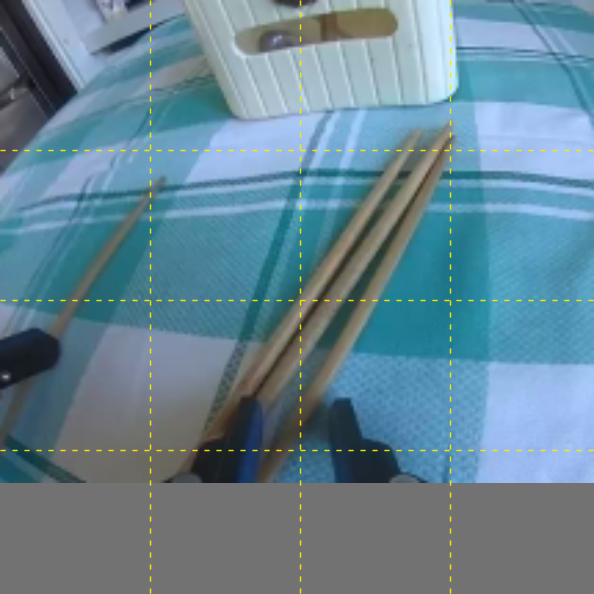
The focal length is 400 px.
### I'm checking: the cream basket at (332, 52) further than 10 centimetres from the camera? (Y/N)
Y.

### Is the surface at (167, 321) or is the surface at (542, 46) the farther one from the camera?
The surface at (542, 46).

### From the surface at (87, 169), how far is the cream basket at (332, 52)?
22.2 centimetres.

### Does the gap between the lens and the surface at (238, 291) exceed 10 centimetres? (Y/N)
Y.

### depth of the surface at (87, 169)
30.2 centimetres.

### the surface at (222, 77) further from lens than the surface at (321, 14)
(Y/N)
Y.

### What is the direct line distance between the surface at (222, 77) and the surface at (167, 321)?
16.3 centimetres.

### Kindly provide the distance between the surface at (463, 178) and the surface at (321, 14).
11.8 centimetres.

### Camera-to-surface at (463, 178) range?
17.5 centimetres.

